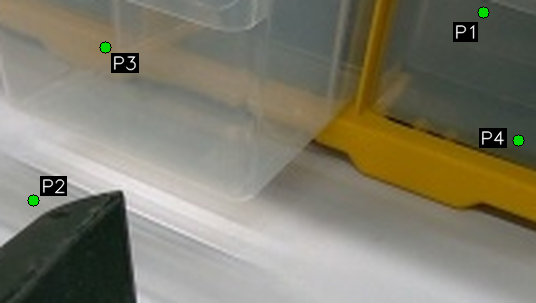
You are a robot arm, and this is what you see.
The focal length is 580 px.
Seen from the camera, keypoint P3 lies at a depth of 205mm.
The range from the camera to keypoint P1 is 225mm.
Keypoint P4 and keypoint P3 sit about 168mm from each other.
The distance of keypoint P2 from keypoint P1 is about 189mm.
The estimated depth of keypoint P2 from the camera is 233mm.
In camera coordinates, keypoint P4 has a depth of 240mm.
